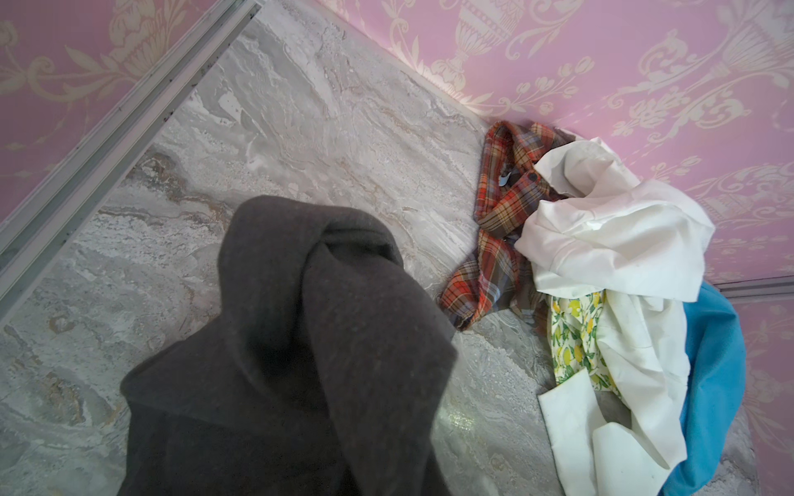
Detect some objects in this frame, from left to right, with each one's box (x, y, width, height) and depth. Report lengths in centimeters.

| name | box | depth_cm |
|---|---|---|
| plaid shirt | [439, 122, 134, 208] | 36.4 |
| white cloth | [515, 138, 199, 358] | 28.1 |
| yellow lemon print cloth | [547, 291, 73, 106] | 40.9 |
| blue cloth | [662, 282, 84, 214] | 40.9 |

